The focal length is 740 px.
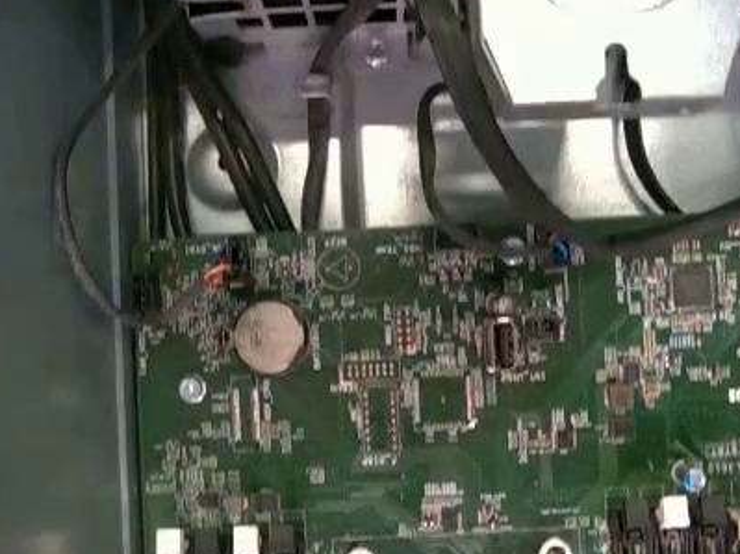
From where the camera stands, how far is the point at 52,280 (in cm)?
17.6

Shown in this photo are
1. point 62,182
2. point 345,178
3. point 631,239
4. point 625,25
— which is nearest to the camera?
point 625,25

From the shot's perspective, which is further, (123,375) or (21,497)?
(123,375)

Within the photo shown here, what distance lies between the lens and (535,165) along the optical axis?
232mm

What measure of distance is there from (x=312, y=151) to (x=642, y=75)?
12.1cm

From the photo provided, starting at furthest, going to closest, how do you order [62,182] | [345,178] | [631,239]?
[345,178] → [631,239] → [62,182]

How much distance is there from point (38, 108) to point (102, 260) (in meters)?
0.046

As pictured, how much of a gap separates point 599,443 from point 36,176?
0.542 ft

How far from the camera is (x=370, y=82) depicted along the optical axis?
236mm

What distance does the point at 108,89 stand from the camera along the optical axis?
0.195 metres

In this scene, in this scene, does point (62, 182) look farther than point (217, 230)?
No

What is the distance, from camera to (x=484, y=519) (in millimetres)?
210

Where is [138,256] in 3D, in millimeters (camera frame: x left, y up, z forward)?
(68, 6, 219)

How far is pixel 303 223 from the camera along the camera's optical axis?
23.3 cm

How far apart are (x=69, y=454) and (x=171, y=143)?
10.4 centimetres

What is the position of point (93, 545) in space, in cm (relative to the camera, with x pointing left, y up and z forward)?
(7.1, -6.9, 18.6)

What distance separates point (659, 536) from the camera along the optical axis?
0.664 feet

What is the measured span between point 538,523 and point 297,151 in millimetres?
136

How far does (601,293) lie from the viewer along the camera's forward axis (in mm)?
214

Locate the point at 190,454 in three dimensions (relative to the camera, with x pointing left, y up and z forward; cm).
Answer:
(5.3, -5.2, 21.4)

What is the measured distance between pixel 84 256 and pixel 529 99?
0.122 metres

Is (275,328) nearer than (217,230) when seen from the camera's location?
Yes

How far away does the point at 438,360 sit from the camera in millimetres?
214
